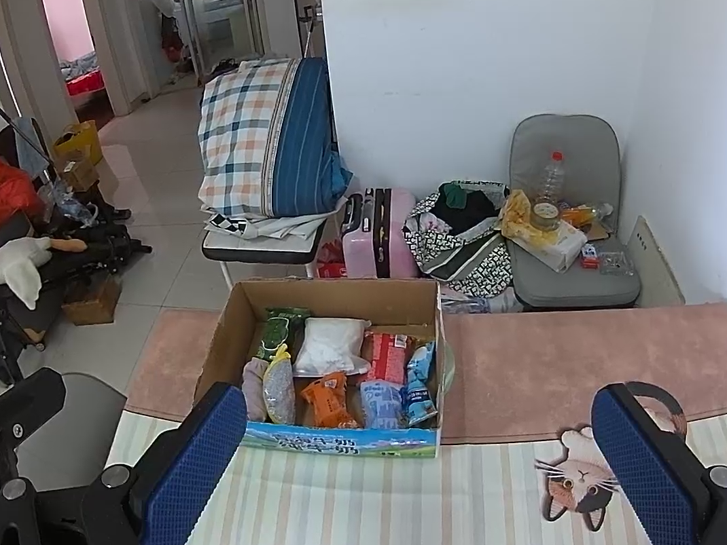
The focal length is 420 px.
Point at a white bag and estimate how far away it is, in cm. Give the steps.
Pixel: (328, 344)
Opposite edges: (301, 347), (360, 348)
Apparent size = sqrt((360 - 301)^2 + (348 - 347)^2) = 59 px
Real size: about 9.3 cm
Distance = focal length * real size / apparent size = 420 * 9.3 / 59 = 66.2 cm
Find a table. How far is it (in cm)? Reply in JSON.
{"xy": [420, 537], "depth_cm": 46.9}
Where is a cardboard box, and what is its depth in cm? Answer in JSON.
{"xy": [326, 291], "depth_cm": 66.8}
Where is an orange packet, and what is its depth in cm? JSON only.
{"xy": [326, 402], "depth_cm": 56.6}
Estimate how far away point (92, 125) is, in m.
2.63
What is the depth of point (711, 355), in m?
0.65
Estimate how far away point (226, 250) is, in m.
1.32
